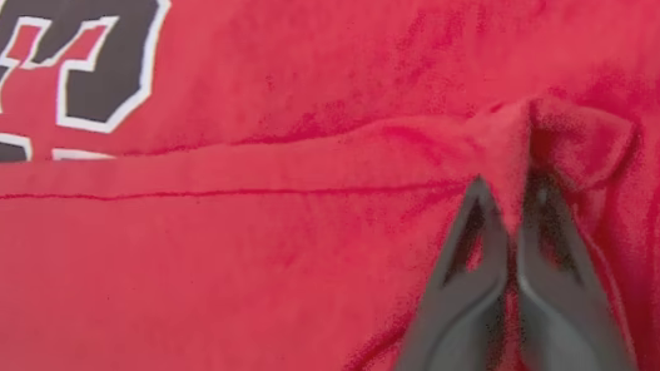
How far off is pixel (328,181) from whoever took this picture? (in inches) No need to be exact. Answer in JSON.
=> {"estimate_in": 5}
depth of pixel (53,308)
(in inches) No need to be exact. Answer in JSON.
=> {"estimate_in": 7}
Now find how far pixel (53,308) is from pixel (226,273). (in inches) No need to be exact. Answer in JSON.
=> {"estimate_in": 2}
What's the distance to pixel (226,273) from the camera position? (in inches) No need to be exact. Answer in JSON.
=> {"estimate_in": 5}
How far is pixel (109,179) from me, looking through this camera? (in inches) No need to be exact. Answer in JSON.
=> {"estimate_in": 7}
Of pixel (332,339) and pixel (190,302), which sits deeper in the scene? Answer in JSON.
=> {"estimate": "pixel (190,302)"}
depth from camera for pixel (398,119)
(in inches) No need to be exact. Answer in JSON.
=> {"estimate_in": 5}
